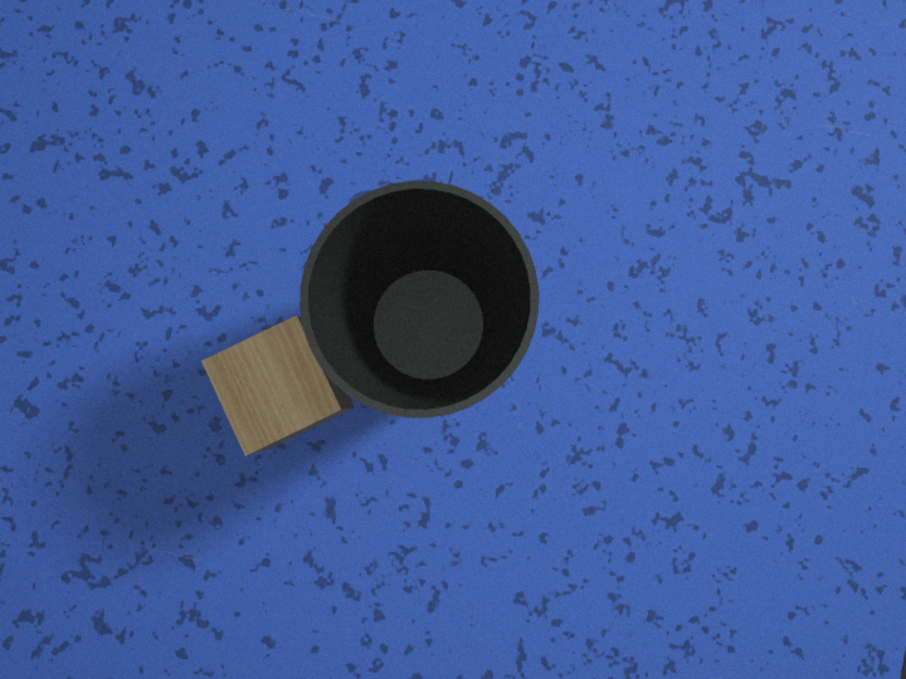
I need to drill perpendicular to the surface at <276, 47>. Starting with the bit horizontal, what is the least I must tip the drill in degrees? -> 90
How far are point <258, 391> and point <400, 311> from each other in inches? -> 3
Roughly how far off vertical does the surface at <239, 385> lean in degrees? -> 90
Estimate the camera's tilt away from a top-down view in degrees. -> 4
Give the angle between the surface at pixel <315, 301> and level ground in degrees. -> 82
